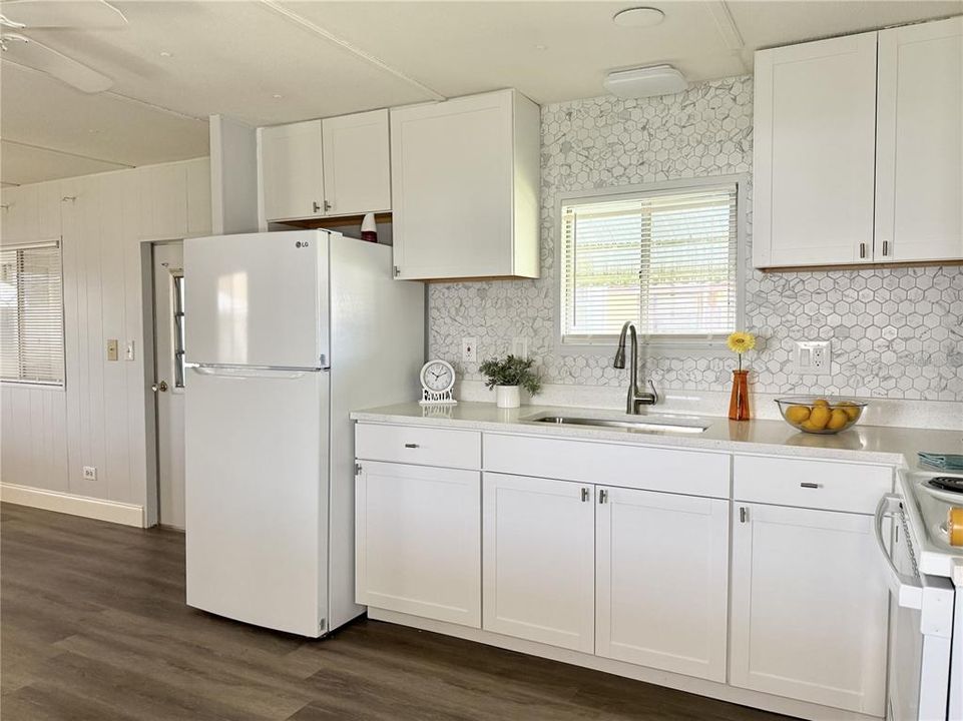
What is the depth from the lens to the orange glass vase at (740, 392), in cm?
286.5
